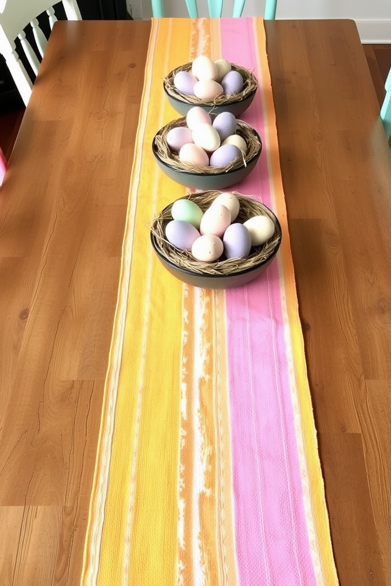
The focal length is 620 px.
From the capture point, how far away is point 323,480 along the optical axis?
2.90ft

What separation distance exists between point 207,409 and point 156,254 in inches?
14.0

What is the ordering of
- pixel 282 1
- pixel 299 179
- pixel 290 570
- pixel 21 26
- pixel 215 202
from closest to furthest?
pixel 290 570 → pixel 215 202 → pixel 299 179 → pixel 21 26 → pixel 282 1

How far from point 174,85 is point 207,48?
329mm

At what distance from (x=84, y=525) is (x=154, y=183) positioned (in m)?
0.74

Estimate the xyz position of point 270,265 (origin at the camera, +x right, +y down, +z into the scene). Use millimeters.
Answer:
(142, -52, 1174)

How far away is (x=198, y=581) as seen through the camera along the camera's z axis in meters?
0.80

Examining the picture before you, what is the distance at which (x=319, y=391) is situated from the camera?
0.99 m

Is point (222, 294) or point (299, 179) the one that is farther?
point (299, 179)

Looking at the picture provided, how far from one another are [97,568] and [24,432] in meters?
0.24

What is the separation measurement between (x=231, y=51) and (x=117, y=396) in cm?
113

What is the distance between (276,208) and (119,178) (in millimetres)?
352

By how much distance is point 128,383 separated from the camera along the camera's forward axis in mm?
998

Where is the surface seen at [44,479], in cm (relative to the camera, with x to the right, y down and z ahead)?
(-22, 27, 89)

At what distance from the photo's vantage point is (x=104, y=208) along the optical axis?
129 centimetres

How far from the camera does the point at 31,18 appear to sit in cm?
174

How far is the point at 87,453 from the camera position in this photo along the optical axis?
0.92 metres

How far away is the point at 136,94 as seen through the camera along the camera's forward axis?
62.7 inches

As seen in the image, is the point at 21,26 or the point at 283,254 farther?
the point at 21,26

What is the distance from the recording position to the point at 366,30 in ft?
10.7

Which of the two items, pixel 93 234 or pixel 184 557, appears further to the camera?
pixel 93 234

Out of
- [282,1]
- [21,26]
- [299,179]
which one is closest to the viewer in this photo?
[299,179]

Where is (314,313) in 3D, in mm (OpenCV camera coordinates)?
(210, 37, 1095)
